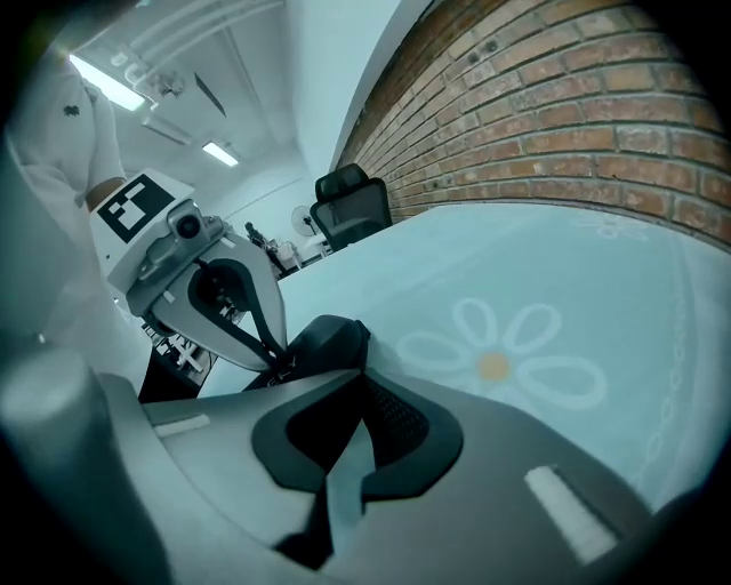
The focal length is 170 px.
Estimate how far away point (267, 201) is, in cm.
368.8
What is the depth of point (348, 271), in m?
0.38
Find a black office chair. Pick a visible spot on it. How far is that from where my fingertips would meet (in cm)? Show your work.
Where the fingertips would meet: pixel (356, 366), depth ≈ 10.7 cm
Black office chair: pixel (353, 198), depth ≈ 101.7 cm
Forward = object depth - fingertip depth = 101.7 - 10.7 = 91.0 cm
Right of the fingertips ≈ -7.8 cm
Down from the fingertips ≈ -59.8 cm
Total distance = √(forward² + right² + down²) = √(91.0² + (-7.8)² + (-59.8)²) = 109.2 cm
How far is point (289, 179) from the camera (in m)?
3.66
